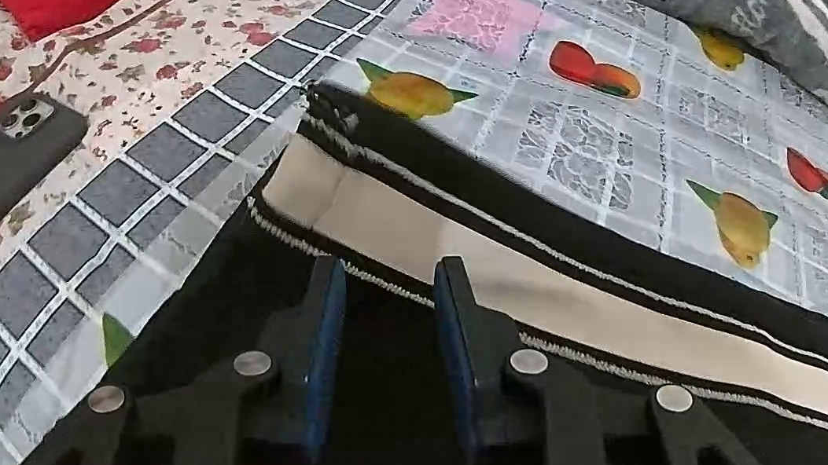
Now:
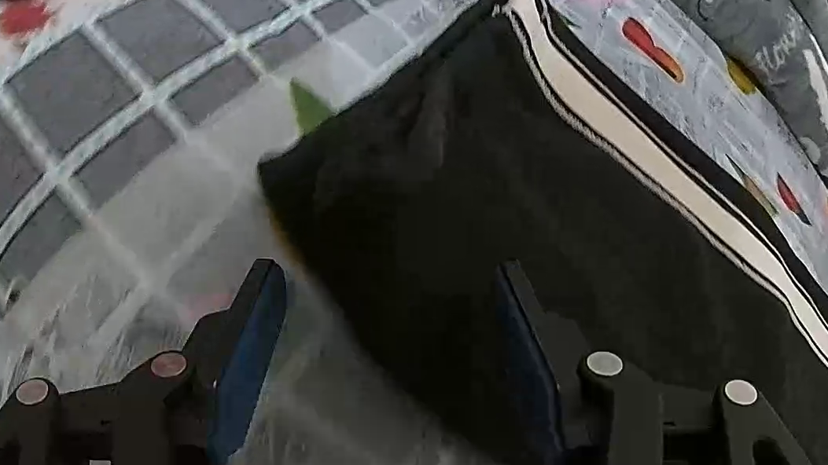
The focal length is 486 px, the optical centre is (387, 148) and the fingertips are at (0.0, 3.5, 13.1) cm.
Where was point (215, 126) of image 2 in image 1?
[56, 365]
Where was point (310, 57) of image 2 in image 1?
[121, 282]
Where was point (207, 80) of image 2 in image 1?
[49, 328]
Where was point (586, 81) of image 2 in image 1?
[427, 207]
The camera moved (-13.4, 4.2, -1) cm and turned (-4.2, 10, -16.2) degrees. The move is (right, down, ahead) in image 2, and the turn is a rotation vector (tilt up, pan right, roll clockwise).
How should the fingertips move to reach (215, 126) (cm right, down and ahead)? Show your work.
Same point in image 1: (56, 365)
Lens distortion: too large to triangulate
Estimated depth ≈ 14.2 cm
Right of the camera ≈ -5.3 cm
Down from the camera ≈ -0.7 cm
From the fingertips = (right, down, depth) - fingertips = (-5.3, -0.7, 14.2) - (0.0, 3.5, 13.1) = (-5.3, -4.2, 1.1) cm
Between the fingers? no
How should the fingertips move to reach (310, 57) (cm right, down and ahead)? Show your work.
Same point in image 1: (121, 282)
Lens distortion: too large to triangulate
Estimated depth ≈ 17.8 cm
Right of the camera = (x - centre x) × depth / focal length = (310 - 387) × 17.8 / 486 = -2.8 cm
Down from the camera = (y - centre y) × depth / focal length = (57 - 148) × 17.8 / 486 = -3.3 cm
From the fingertips = (right, down, depth) - fingertips = (-2.8, -3.3, 17.8) - (0.0, 3.5, 13.1) = (-2.8, -6.8, 4.7) cm
Between the fingers? no
